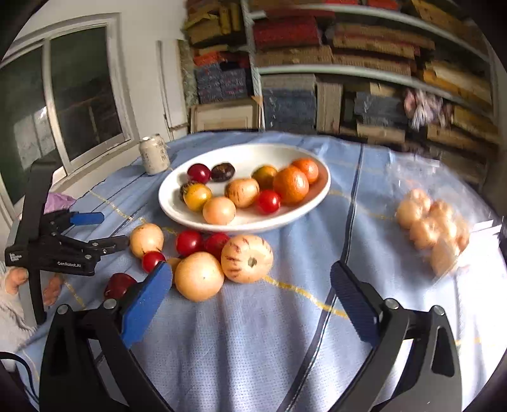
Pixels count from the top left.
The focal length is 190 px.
**Would the horizontal pixel coordinate of the centre be smaller than that of the dark red apple near (x=119, y=284)?**
No.

**To get the dark red apple near (x=119, y=284) more centred, should the arm rotate the camera a bit left?**
Yes.

